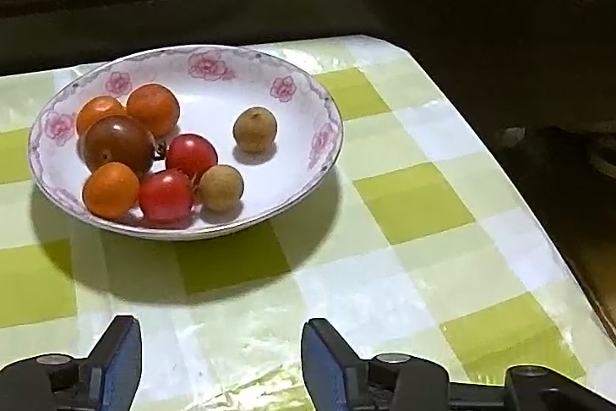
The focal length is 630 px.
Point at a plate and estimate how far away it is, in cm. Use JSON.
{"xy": [215, 82], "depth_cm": 42.8}
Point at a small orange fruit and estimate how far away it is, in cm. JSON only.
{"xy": [103, 105], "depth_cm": 37.6}
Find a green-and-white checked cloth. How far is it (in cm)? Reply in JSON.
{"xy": [422, 254], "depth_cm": 32.4}
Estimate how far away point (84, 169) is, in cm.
37.4
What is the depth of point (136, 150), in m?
0.345
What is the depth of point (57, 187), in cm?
33.9
